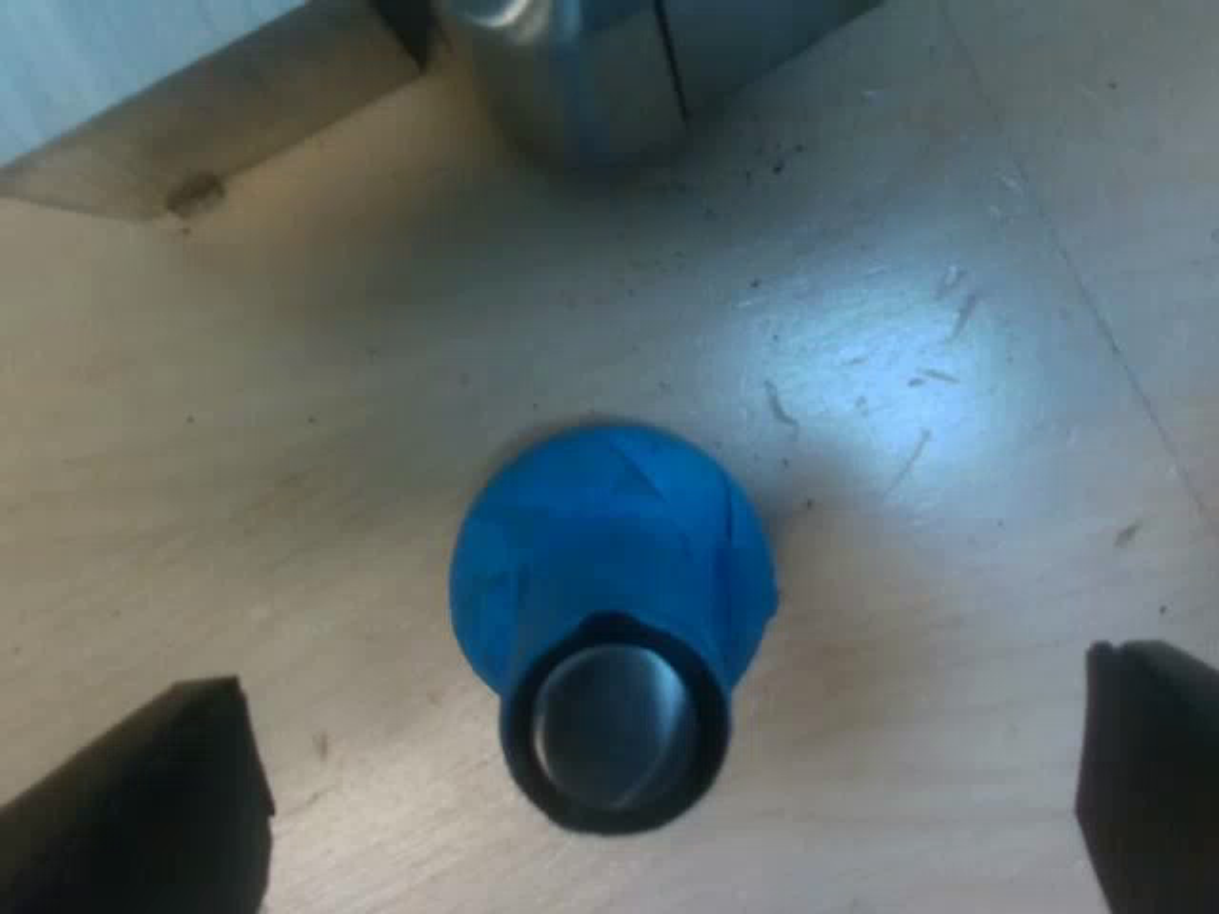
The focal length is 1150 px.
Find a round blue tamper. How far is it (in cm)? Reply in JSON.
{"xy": [616, 598], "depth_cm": 12.5}
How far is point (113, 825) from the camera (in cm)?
9.1
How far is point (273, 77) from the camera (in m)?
0.145
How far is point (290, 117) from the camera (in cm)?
16.4
